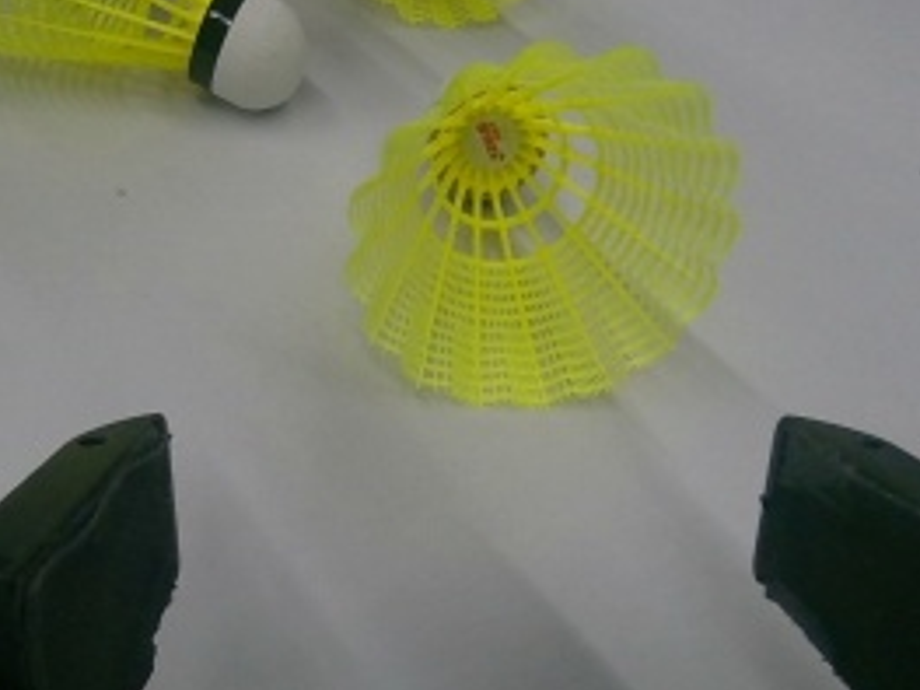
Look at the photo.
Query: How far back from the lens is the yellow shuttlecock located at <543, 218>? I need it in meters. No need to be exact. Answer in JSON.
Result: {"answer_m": 0.17}
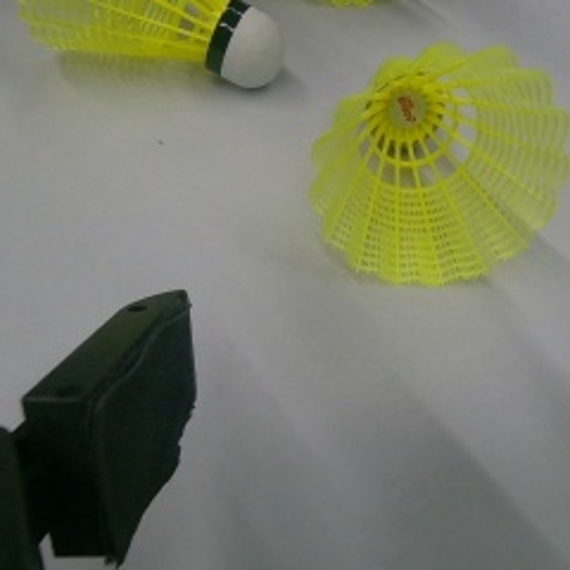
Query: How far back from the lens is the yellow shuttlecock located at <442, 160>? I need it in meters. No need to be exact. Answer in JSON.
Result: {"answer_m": 0.17}
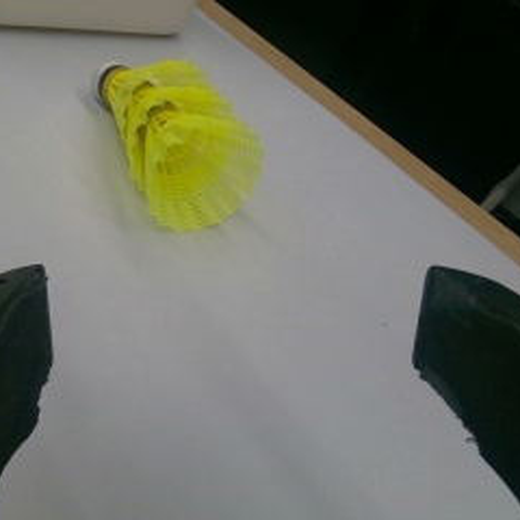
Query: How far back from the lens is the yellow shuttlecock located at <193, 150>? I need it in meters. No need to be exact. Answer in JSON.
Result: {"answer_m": 0.26}
